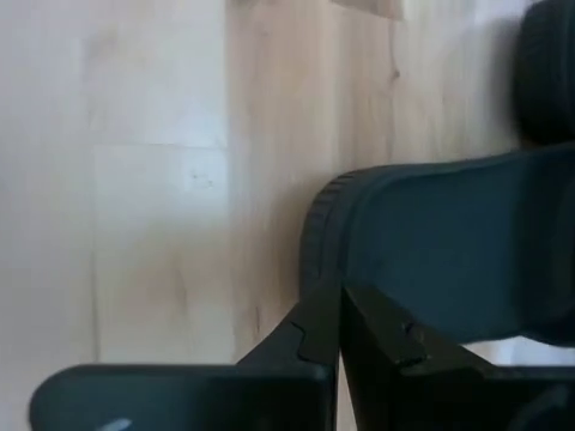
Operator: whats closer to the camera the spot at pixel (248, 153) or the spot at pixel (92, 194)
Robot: the spot at pixel (92, 194)
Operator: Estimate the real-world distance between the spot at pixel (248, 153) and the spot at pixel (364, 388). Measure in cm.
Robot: approximately 9.3 cm
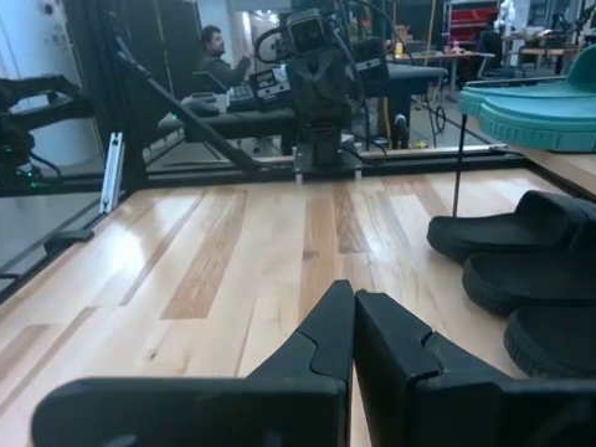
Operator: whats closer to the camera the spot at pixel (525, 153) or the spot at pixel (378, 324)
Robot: the spot at pixel (378, 324)
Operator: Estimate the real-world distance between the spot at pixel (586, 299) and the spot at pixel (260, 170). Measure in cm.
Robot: approximately 56.0 cm
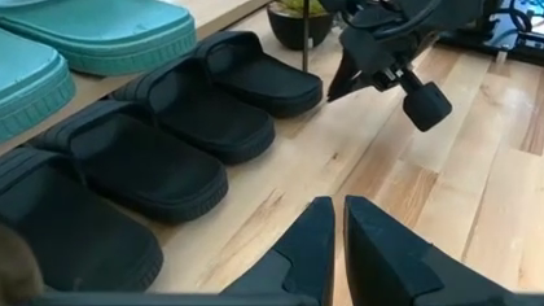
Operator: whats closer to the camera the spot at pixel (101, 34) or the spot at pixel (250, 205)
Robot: the spot at pixel (101, 34)
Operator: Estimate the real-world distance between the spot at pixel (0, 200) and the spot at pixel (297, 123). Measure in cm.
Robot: approximately 29.4 cm
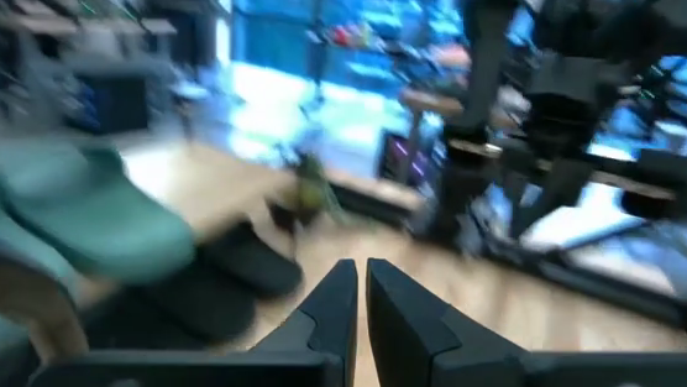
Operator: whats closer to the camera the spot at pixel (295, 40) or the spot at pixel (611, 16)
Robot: the spot at pixel (611, 16)
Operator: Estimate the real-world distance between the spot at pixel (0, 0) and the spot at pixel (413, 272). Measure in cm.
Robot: approximately 370.7 cm
